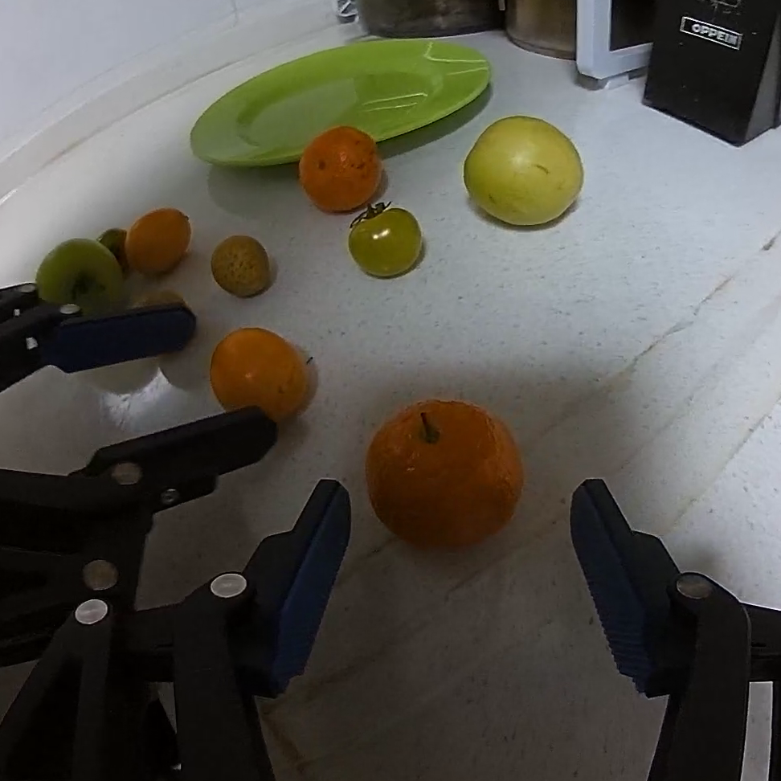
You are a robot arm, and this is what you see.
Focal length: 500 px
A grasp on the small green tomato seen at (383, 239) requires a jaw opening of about 3.0 centimeters.
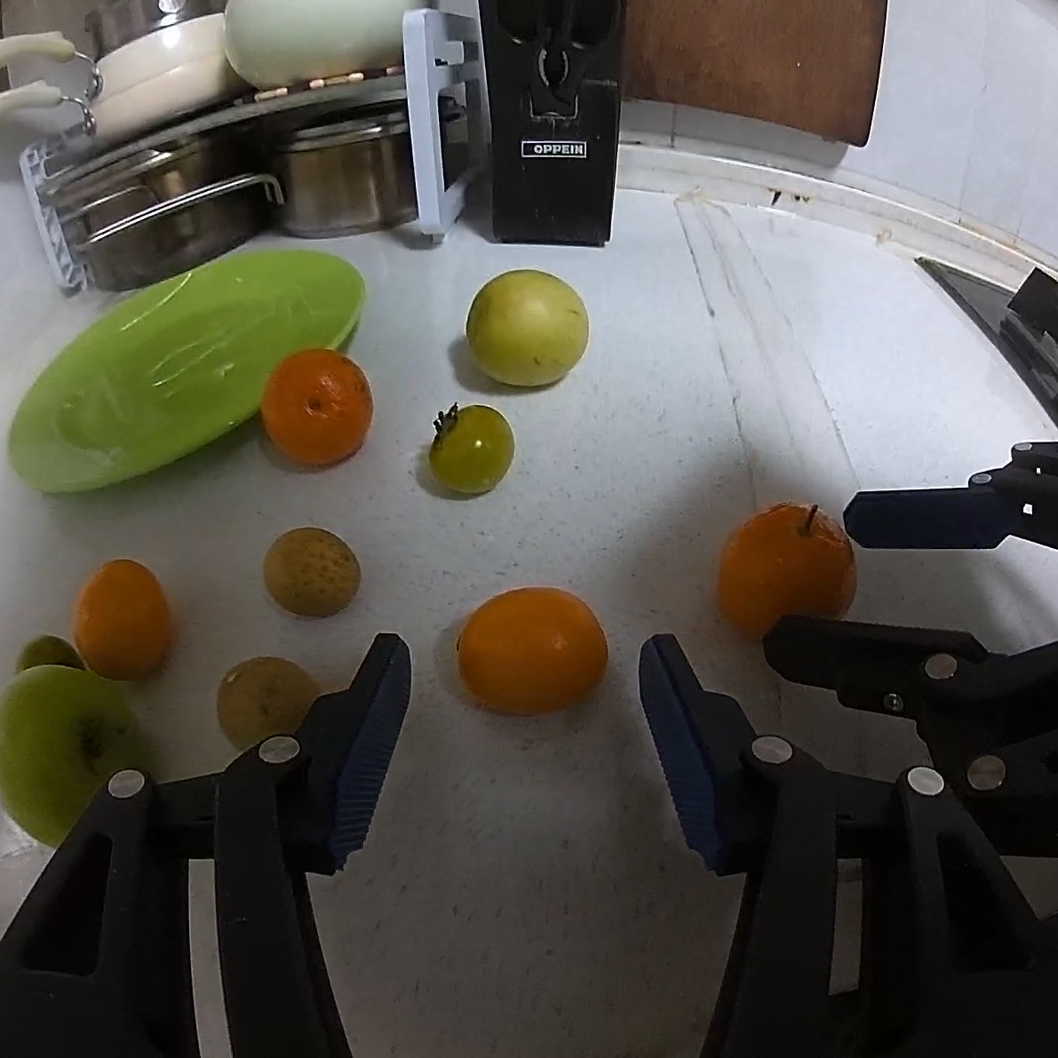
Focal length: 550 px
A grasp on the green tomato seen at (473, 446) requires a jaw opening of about 2.6 centimeters.
